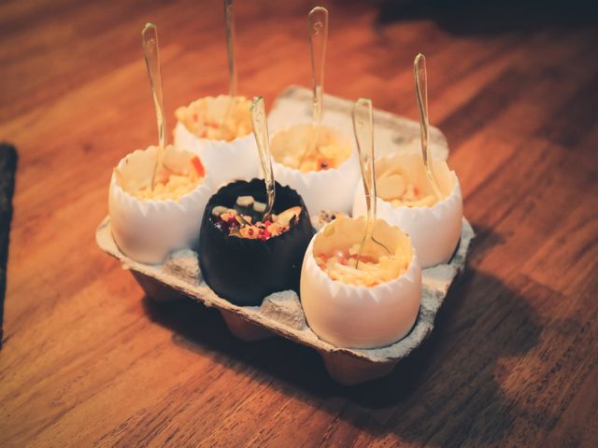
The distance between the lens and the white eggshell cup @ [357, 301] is 16.1 in.
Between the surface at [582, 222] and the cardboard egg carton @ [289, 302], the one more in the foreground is the cardboard egg carton @ [289, 302].
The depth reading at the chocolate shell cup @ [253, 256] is 16.9 in.
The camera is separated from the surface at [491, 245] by 20.2 in.
